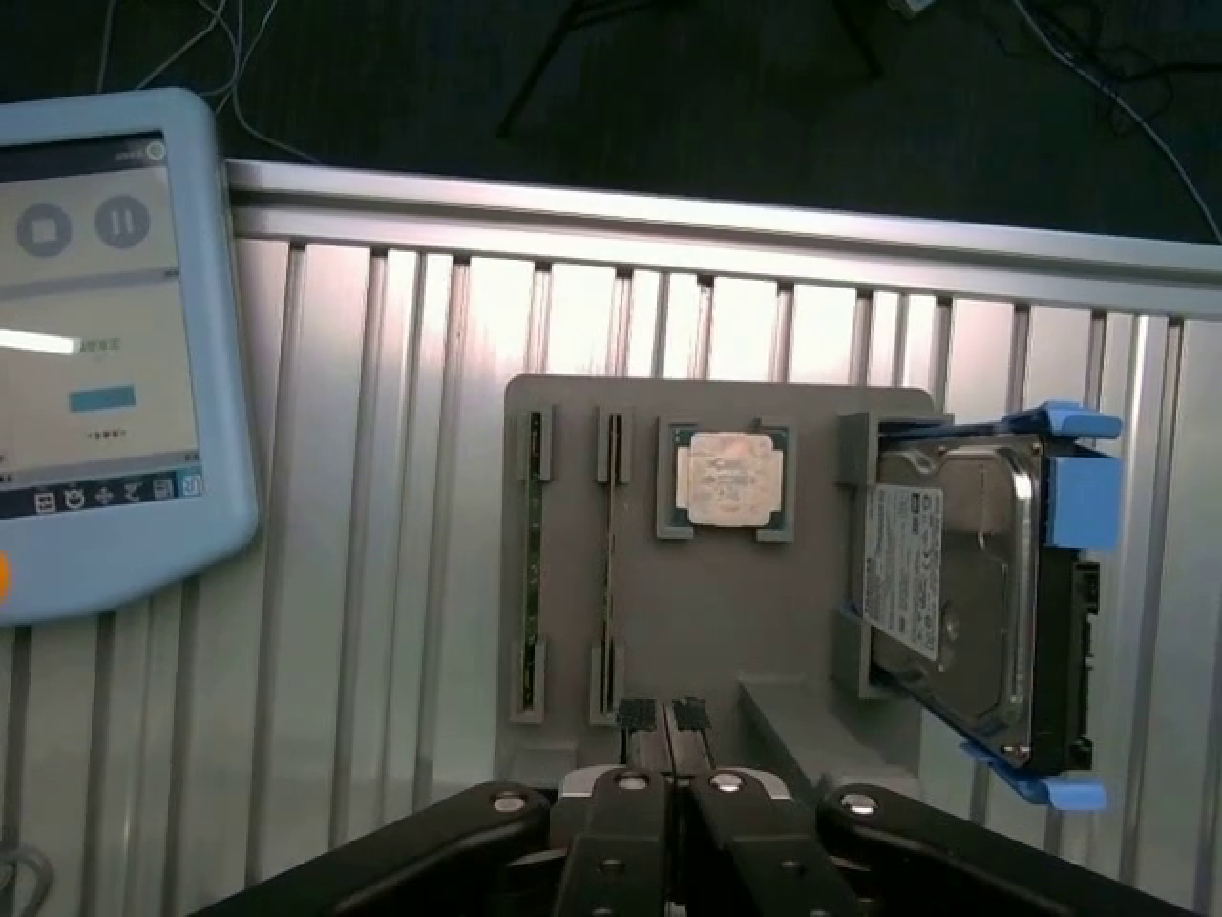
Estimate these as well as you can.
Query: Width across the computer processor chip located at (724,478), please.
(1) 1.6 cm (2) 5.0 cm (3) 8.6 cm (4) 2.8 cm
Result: 2
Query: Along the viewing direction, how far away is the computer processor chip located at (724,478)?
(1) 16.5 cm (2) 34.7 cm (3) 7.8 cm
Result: 2
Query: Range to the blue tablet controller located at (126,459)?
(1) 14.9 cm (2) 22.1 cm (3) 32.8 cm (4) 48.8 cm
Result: 3
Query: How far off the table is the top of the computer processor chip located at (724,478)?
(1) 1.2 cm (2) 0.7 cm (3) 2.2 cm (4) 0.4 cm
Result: 3
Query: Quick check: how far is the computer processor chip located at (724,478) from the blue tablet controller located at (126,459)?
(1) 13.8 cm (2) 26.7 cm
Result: 2
